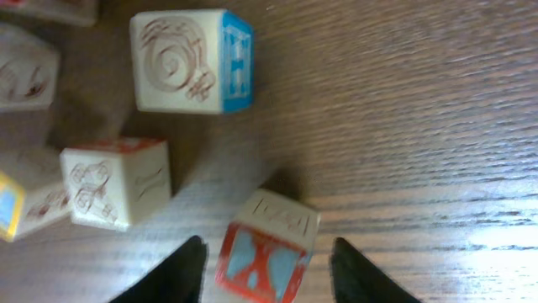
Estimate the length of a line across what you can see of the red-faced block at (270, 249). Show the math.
Actual span ≈ 3.2 cm
Endpoints: (226, 233), (308, 264)
Span in pixels = √((308 − 226)² + (264 − 233)²) = 88 px
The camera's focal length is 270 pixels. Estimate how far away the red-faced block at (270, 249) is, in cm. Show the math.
Depth = focal length × actual span ÷ span in pixels = 270 × 3.2 ÷ 88 = 9.8 cm
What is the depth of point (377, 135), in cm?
11.1
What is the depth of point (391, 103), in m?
0.107
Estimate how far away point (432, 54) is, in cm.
10.0
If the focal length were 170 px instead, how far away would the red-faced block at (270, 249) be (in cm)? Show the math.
Depth = focal length × actual span ÷ span in pixels = 170 × 3.2 ÷ 88 = 6.2 cm
